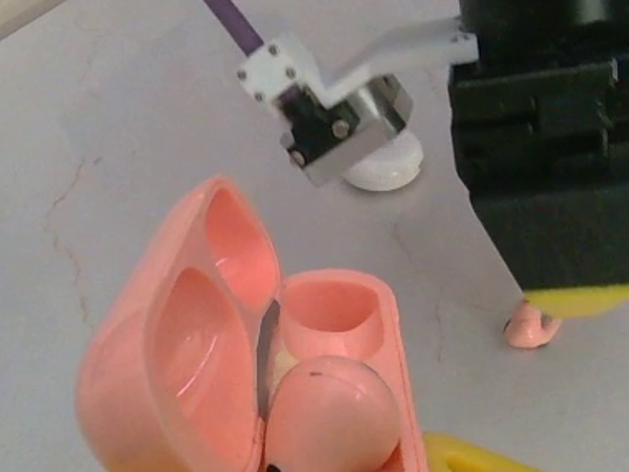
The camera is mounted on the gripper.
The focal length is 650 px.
Report the depth value at the surface at column 61, row 328. In inches, please. Reply in plain English.
The depth of the surface at column 61, row 328 is 12.8 inches.
Report the depth value at the surface at column 73, row 231. In inches, please. Reply in plain English.
The depth of the surface at column 73, row 231 is 15.0 inches.
Report the depth value at the surface at column 428, row 446. In inches, please. Reply in plain English.
The depth of the surface at column 428, row 446 is 3.1 inches.
Report the depth value at the surface at column 168, row 364. In inches, please. Reply in plain English.
The depth of the surface at column 168, row 364 is 2.8 inches.
